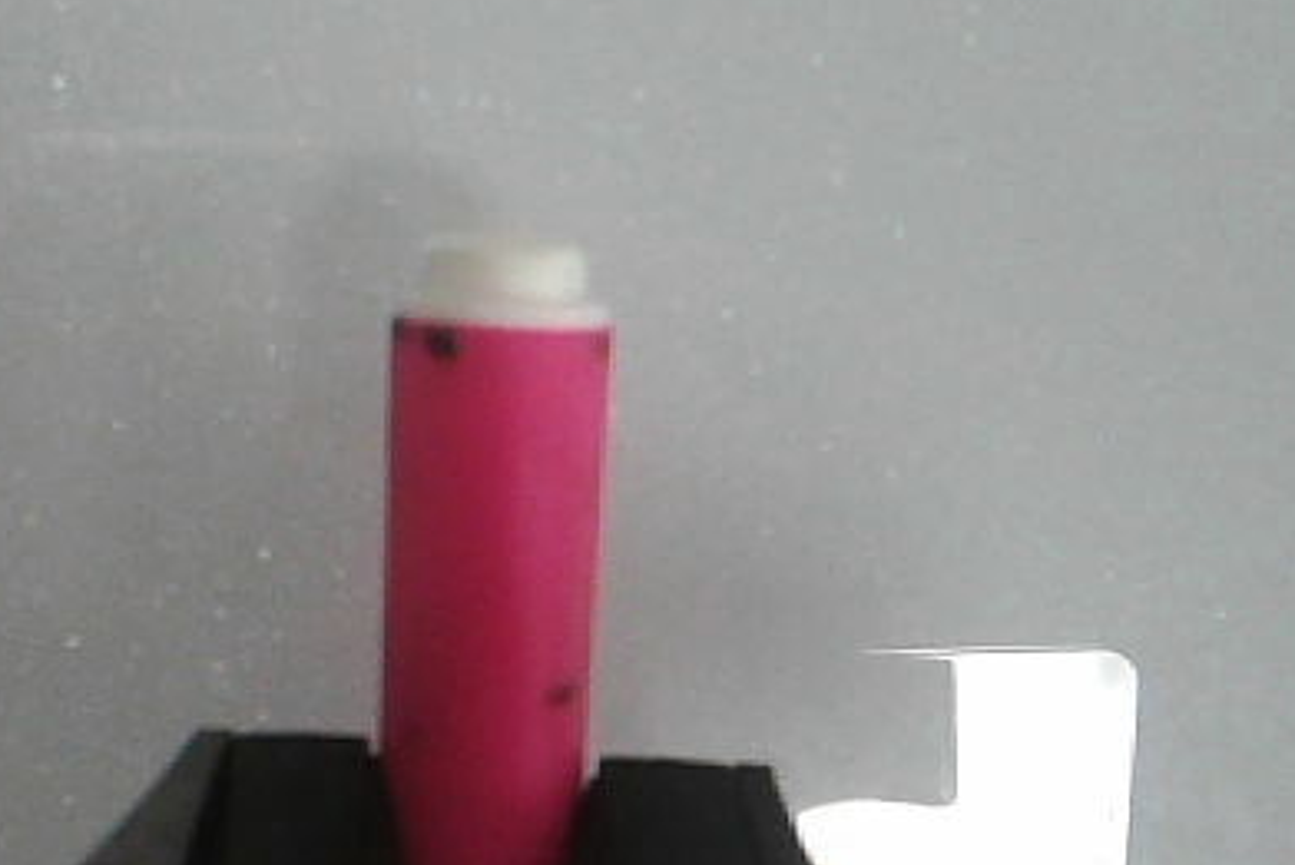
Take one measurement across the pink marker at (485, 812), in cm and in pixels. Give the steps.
Physical span ≈ 1.1 cm
Opposite edges: (394, 810), (570, 815)
Span in the image = √((570 − 394)² + (815 − 810)²) = 176 px
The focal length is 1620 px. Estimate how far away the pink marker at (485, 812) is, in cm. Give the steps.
Depth = focal length × physical span ÷ span in the image = 1620 × 1.1 ÷ 176 = 10.1 cm
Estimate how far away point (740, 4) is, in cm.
12.0
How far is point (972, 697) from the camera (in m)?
0.130
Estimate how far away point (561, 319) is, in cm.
9.5
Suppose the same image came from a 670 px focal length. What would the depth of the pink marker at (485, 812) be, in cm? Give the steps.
Depth = focal length × physical span ÷ span in the image = 670 × 1.1 ÷ 176 = 4.2 cm
